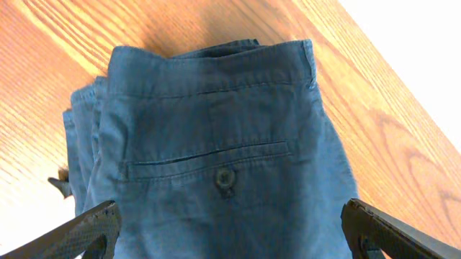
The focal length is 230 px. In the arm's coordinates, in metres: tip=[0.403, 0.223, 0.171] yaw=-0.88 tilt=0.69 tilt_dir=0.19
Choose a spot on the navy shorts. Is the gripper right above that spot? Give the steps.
Navy shorts: pixel (204, 143)
Spot straight below the gripper: (186, 187)
Offset right in the image ≈ 0.013 m
Offset up in the image ≈ 0.035 m
Image right, in the arm's axes = (cos(yaw), sin(yaw)) = (cos(-0.88), sin(-0.88)) = (0.637, -0.771)
Image up, in the arm's axes = (-sin(yaw), cos(yaw)) = (0.771, 0.637)
Move = offset right * image right + offset up * image up = 0.013 * (0.637, -0.771) + 0.035 * (0.771, 0.637) = (0.035, 0.012) m
Target = tip + move = (0.403, 0.223) + (0.035, 0.012) = (0.438, 0.235) m
Length of the move = sqrt(0.035^2 + 0.012^2) = 0.037 m
Lined up (within 0.02 m)? 0.037 >= 0.02, so no
